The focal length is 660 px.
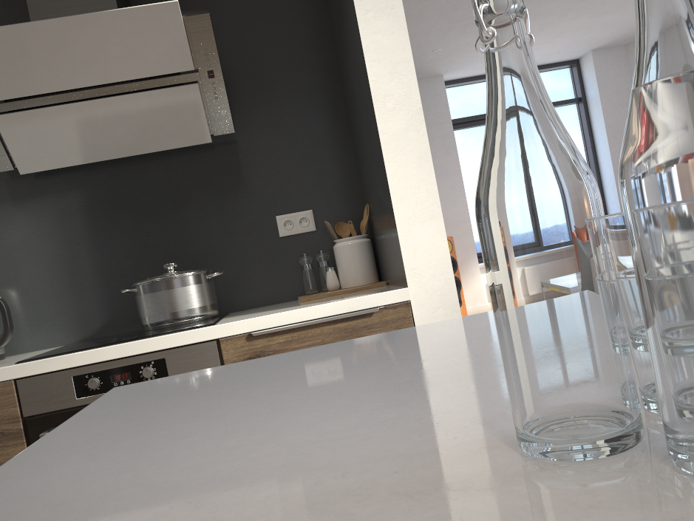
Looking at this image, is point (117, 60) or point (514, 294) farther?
point (117, 60)

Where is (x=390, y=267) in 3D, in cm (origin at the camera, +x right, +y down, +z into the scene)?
(15, 2, 228)

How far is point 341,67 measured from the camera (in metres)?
2.53

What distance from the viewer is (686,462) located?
28 centimetres

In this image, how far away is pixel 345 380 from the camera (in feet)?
2.17

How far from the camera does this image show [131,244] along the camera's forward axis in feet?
8.32

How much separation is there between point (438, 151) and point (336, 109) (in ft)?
18.7

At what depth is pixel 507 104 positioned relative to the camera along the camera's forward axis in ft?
1.11

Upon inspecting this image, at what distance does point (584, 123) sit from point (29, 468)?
9.11 meters

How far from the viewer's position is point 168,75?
233 centimetres

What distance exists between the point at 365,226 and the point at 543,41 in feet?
19.6

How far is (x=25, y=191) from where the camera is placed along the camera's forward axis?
2500 millimetres

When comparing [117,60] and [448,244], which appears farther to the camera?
[448,244]

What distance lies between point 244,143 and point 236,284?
1.82 feet

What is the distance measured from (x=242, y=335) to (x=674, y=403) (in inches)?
69.5

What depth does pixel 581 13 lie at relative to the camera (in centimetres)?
677

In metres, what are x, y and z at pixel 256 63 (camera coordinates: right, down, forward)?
(-0.36, -0.78, 2.60)

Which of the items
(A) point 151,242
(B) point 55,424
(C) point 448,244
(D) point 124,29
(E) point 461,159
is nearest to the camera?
(B) point 55,424

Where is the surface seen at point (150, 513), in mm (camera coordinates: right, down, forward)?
(-112, 143, 370)

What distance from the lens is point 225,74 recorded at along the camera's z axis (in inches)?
102

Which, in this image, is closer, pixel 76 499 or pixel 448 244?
pixel 76 499

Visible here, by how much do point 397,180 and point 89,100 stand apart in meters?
1.14

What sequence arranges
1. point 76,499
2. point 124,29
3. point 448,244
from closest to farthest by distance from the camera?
point 76,499
point 124,29
point 448,244
